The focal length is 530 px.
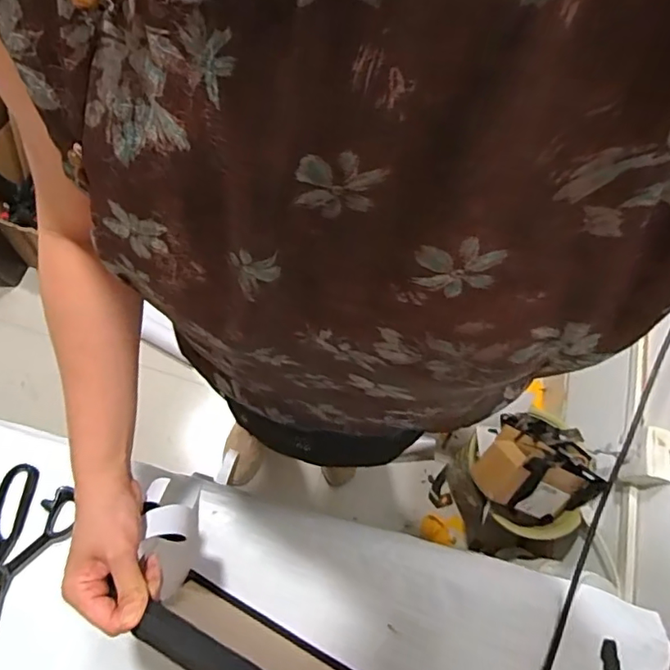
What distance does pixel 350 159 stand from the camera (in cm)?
19.3

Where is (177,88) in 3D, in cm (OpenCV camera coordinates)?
(-6.0, -9.4, 19.0)

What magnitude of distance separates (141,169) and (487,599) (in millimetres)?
632

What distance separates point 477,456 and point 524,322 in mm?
980

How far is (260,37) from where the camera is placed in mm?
156

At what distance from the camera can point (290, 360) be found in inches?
12.69

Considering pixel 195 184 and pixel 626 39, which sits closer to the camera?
pixel 626 39

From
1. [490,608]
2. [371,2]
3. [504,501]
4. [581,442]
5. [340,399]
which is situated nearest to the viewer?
[371,2]

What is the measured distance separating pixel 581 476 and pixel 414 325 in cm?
107.7

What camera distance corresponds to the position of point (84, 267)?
1.367 ft

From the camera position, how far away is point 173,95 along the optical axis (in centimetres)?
19.3

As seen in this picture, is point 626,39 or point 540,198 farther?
point 540,198

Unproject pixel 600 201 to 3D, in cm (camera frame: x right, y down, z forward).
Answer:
(8.9, -4.6, 18.4)

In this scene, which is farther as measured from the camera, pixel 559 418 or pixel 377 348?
pixel 559 418

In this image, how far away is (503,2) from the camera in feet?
0.47

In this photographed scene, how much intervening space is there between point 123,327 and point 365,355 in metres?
0.26

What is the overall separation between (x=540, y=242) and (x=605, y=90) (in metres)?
0.06

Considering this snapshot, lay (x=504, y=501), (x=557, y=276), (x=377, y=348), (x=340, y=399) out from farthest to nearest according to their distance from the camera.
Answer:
(x=504, y=501)
(x=340, y=399)
(x=377, y=348)
(x=557, y=276)

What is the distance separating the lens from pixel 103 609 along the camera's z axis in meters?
0.41

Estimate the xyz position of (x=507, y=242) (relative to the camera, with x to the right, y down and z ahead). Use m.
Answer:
(0.065, -0.036, 0.205)

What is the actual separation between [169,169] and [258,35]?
0.08m

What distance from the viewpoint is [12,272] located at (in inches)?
55.16

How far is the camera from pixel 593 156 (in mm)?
176
